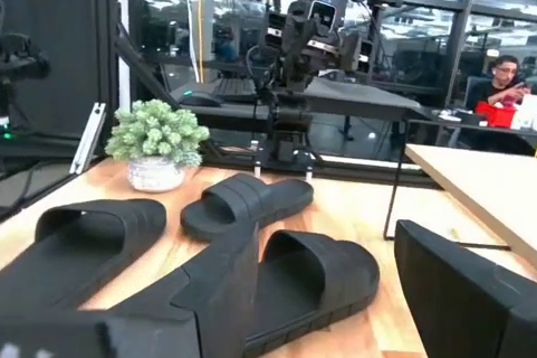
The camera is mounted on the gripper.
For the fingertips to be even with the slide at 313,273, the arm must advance 0.22 m.
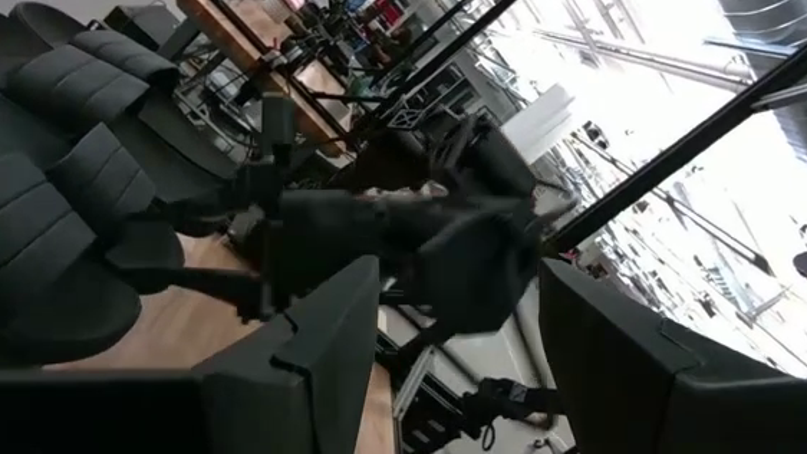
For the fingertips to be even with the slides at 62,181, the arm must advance 0.19 m.
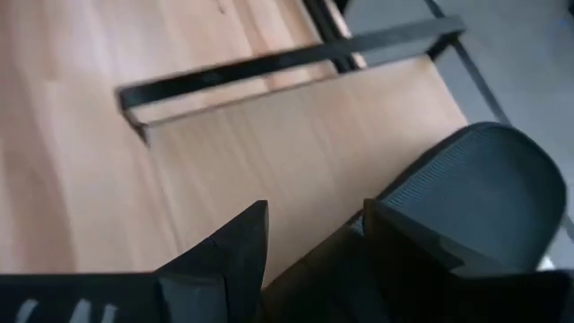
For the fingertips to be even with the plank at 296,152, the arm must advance 0.06 m.
